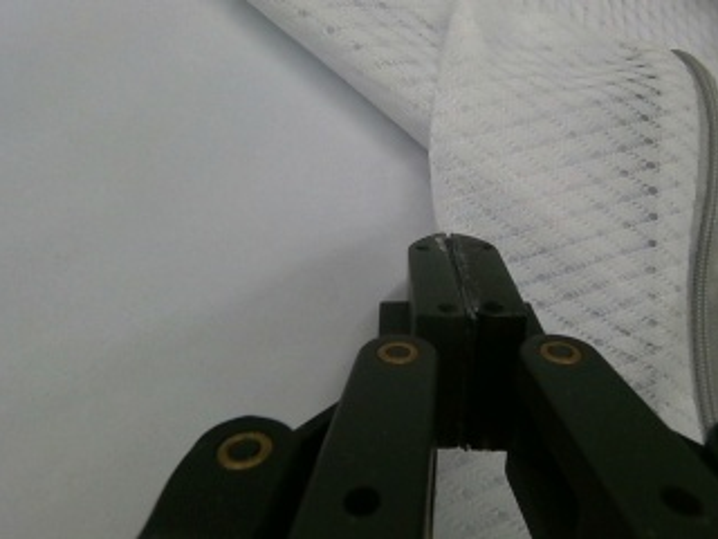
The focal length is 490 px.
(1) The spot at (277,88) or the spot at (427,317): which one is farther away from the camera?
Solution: the spot at (277,88)
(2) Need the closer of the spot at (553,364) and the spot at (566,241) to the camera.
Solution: the spot at (553,364)
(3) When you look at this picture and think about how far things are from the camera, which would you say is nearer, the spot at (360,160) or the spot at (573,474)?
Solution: the spot at (573,474)
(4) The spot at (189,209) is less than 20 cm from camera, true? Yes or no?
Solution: yes
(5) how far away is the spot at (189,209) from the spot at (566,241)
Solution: approximately 8.8 cm
